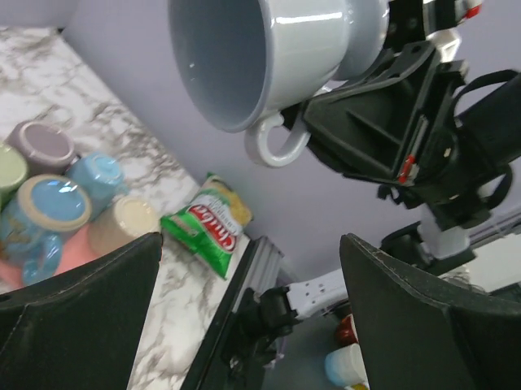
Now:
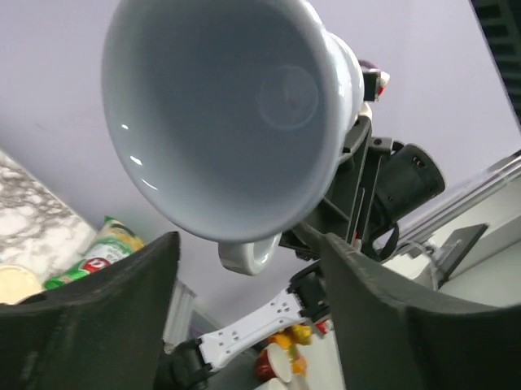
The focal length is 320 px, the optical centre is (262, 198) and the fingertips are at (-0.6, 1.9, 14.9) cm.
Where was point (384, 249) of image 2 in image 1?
[492, 197]
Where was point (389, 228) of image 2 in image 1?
[498, 174]
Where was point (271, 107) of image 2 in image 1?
out of view
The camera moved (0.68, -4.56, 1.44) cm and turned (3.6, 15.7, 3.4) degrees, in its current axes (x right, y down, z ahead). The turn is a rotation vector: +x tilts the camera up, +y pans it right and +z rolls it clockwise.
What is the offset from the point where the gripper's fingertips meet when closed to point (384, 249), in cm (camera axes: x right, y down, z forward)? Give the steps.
Match in image 1: (492, 197)
Lens distortion: small
Without the rotation = (492, 197) rotated by (-3.6, -15.7, -3.4) degrees = (379, 207)
Shift in y = 207 - 249 = -42 px
Pixels from centre = 207 - 198 = 9 px
Depth = (focal length · move down - pixels from centre · move ahead) / shift = (320 · (-4.56) - 9 · 1.44) / (-42) = (-1459.2 - 12.96) / (-42) = -1472.16 / (-42) = 35.1 cm
Right of the camera = (x - centre x) · depth / focal length = (384 - 262) · 35.1 / 320 = 13.4 cm
Down from the camera = (y - centre y) · depth / focal length = (249 - 198) · 35.1 / 320 = 5.6 cm
Offset = (right, down, depth) - fingertips = (13.4, 5.6, 35.1) - (-0.6, 1.9, 14.9) = (14.0, 3.7, 20.2) cm
Would closing now pinch that exact spot? no
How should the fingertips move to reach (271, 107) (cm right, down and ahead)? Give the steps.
Match in image 1: out of view, so can't triangulate
Estimated depth ≈ 13.1 cm
Right of the camera = (x - centre x) · depth / focal length = (271 - 262) · 13.1 / 320 = 0.4 cm
Down from the camera = (y - centre y) · depth / focal length = (107 - 198) · 13.1 / 320 = -3.7 cm
Offset = (right, down, depth) - fingertips = (0.4, -3.7, 13.1) - (-0.6, 1.9, 14.9) = (1.0, -5.6, -1.8) cm
Would closing now pinch that exact spot? no
